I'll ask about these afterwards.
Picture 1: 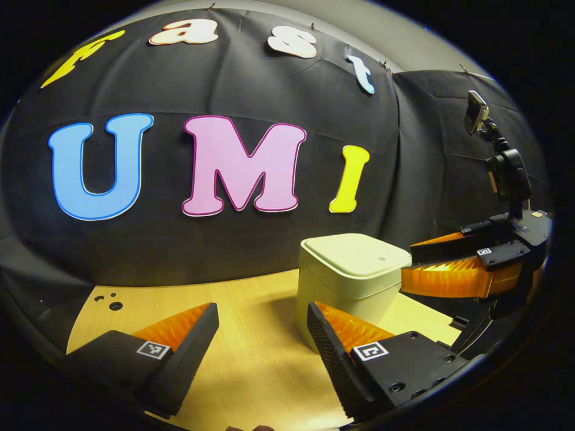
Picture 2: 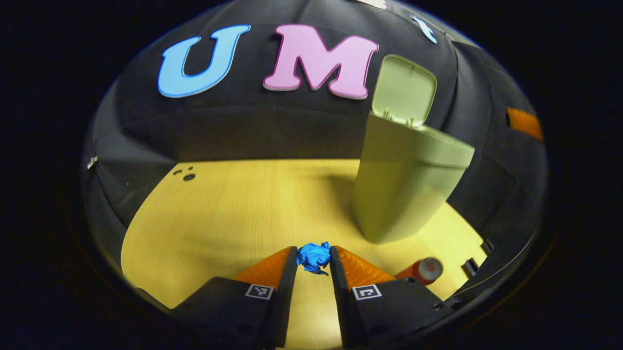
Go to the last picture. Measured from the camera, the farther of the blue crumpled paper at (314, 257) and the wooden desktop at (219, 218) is the wooden desktop.
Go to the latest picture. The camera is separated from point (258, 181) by 47.9 cm.
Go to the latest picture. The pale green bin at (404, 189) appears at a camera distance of 21.7 cm.
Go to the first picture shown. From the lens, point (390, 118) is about 78.0 cm away.
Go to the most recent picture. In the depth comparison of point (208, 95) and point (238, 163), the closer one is point (208, 95).
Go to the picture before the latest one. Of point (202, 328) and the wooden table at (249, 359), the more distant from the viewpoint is the wooden table at (249, 359).
